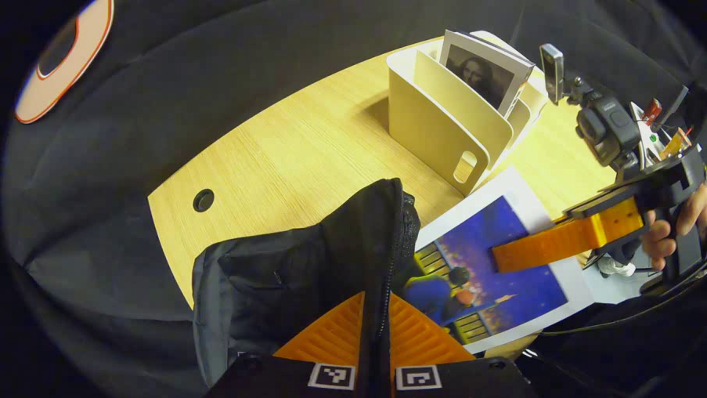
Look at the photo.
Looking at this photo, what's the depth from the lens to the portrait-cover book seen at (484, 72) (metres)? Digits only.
0.301
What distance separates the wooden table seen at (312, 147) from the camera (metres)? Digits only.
0.459
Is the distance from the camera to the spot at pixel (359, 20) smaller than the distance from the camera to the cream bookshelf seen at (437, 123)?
No
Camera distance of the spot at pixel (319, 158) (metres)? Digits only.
0.449
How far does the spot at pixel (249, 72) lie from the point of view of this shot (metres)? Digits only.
0.403
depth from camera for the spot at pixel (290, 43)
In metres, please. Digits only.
0.397
